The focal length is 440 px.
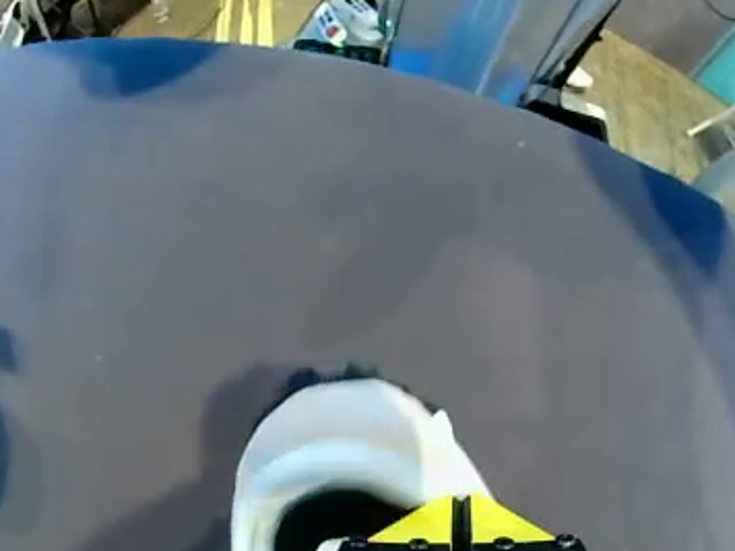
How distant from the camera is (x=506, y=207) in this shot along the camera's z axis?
0.828 feet

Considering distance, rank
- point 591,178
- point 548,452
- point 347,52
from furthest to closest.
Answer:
point 347,52 > point 591,178 > point 548,452

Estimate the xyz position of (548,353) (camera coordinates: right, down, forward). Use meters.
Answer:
(0.097, 0.042, 0.218)

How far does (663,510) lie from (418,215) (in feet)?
0.750

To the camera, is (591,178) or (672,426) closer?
(672,426)

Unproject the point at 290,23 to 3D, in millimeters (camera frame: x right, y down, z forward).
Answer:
(-337, -945, 1441)

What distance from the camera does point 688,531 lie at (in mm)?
177

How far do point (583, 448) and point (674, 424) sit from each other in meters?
0.071

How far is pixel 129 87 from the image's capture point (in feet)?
0.897

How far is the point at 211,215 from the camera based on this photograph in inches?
9.28

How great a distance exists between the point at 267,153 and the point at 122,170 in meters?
0.098

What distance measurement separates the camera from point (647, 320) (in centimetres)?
23.1

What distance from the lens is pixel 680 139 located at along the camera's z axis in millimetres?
1438

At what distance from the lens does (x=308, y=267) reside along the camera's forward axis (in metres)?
0.228

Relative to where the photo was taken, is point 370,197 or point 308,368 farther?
point 370,197

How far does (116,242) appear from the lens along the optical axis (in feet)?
0.740

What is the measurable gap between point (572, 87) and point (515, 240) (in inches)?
59.07

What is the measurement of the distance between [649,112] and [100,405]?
1.976m

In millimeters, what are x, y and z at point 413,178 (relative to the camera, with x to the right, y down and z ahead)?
(26, -58, 255)

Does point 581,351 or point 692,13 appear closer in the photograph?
point 581,351

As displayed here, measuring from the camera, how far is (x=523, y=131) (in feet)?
0.919

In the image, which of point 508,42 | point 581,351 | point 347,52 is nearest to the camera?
point 581,351

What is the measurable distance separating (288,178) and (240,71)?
0.355 feet
